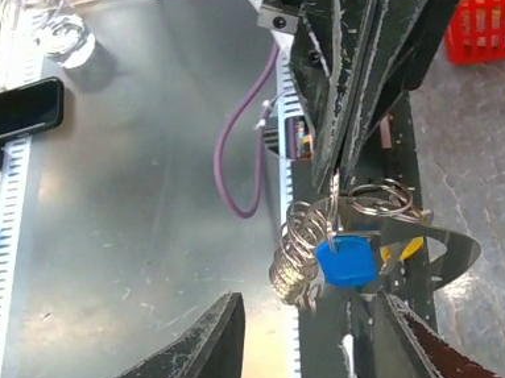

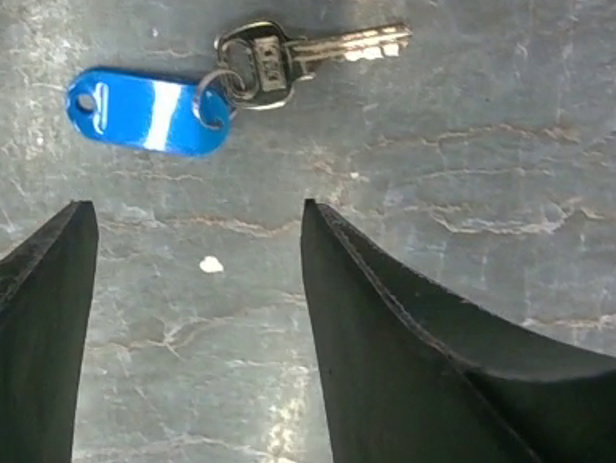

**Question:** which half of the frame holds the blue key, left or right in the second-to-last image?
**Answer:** Right

